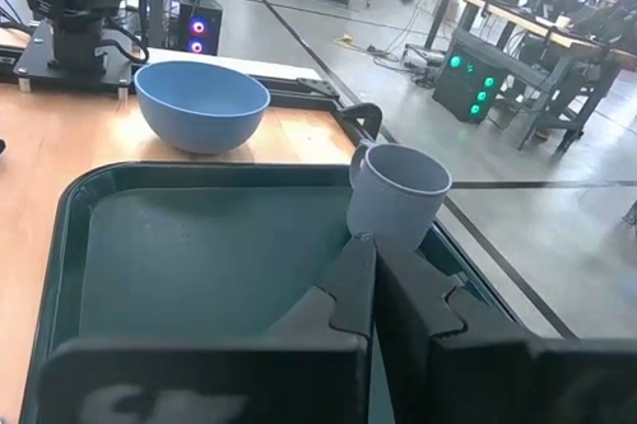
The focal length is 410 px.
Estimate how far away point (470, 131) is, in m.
3.404
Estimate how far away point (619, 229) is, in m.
2.670
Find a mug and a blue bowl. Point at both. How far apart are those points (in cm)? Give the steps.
Mug: pixel (398, 201), depth ≈ 37.9 cm
Blue bowl: pixel (201, 101), depth ≈ 53.3 cm
Gap across the image ≈ 26.2 cm
Depth gap = 53.3 - 37.9 = 15.4 cm
Straight-line distance = sqrt(gap across the image^2 + depth gap^2) = sqrt(26.2^2 + 15.4^2) = 30.4 cm
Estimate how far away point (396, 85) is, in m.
3.886
